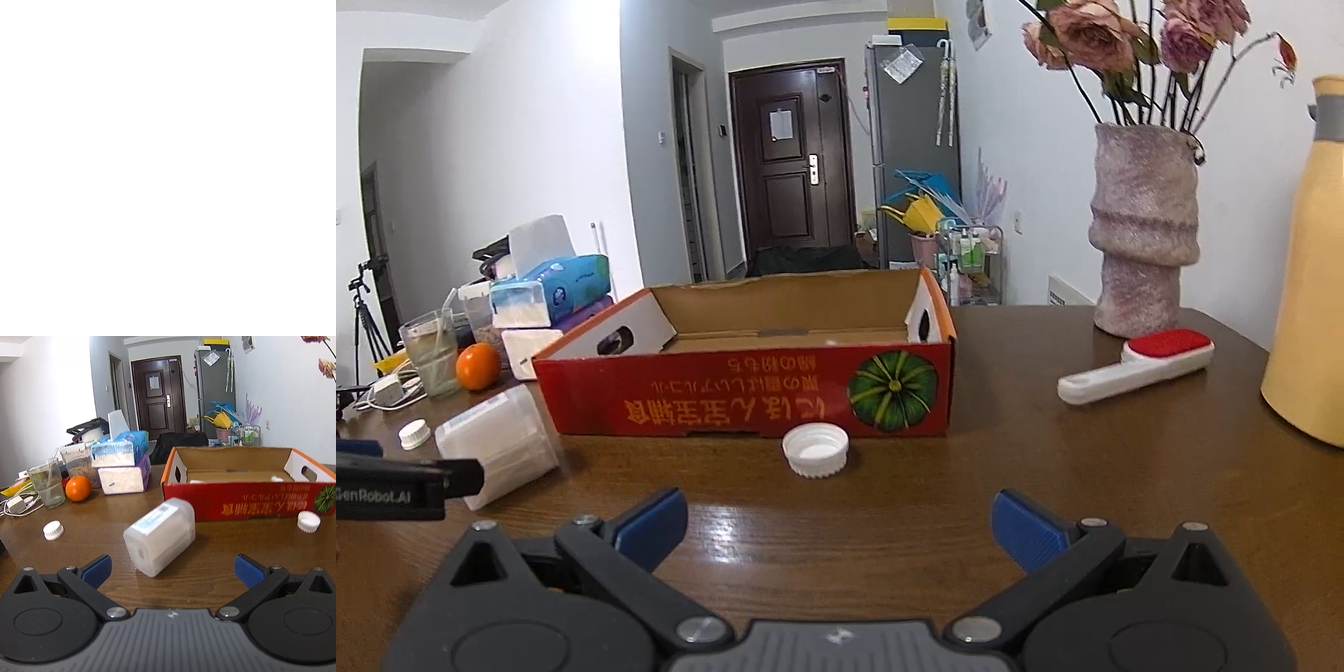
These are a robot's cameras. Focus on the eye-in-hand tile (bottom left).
How far is the red cardboard box seen at (252, 501) from me, looking through this camera (mm)?
Looks like 283mm.
What's the front-to-back distance from the translucent white plastic container seen at (160, 536) to the large white cap seen at (308, 521), relative to the camera (mm)?
Depth difference is 43mm.
depth of the small white cap seen at (53, 530)
I need it in mm.
310mm.
Point (273, 639) further away than the charger seen at (17, 505)? Yes or no?
No.
Distance of point (260, 389) from camera < 600mm? Yes or no?
No.
What distance is point (27, 427) from the camera at (mm)?
Roughly 2433mm from the viewpoint.
I'm trying to tell which is farther from the camera, point (237, 373) or point (288, 585).
Looks like point (237, 373).
